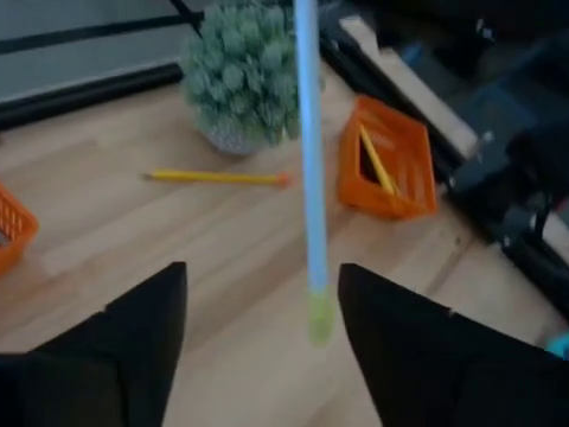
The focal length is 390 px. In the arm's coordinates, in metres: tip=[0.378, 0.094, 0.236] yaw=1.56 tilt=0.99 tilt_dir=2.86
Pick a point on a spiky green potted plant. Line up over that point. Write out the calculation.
Spiky green potted plant: at (243, 72)
Where the gripper would land: (131, 403)
Gap right in the picture ≈ 0.044 m
Gap up in the picture ≈ 0.264 m
Picture right, in the arm's axes = (cos(yaw), sin(yaw)) = (cos(1.56), sin(1.56)) = (0.011, 1.000)
Picture up, in the arm's axes = (-sin(yaw), cos(yaw)) = (-1.000, 0.011)
Move = gap right × picture right + gap up × picture up = 0.044 × (0.011, 1.000) + 0.264 × (-1.000, 0.011) = (-0.264, 0.047) m
Goal = tip + move = (0.378, 0.094) + (-0.264, 0.047) = (0.114, 0.141) m
Distance to move = √((-0.264)² + 0.047²) = 0.268 m
Lined up before the move (within 0.02 m)? 0.268 ≥ 0.02, so no
